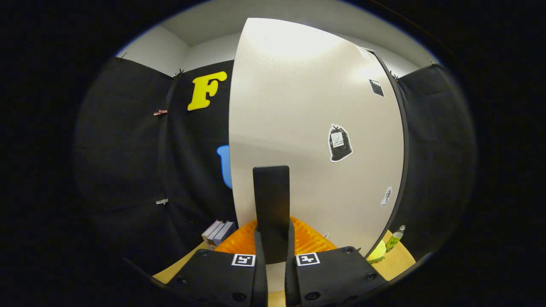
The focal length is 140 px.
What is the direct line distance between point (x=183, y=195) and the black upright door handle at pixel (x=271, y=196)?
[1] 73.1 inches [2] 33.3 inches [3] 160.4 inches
[2] 33.3 inches

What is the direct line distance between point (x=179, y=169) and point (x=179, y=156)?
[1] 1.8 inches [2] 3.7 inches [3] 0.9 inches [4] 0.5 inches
[2] 3.7 inches

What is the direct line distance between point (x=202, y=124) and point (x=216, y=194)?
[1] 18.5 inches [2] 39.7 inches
[1] 18.5 inches

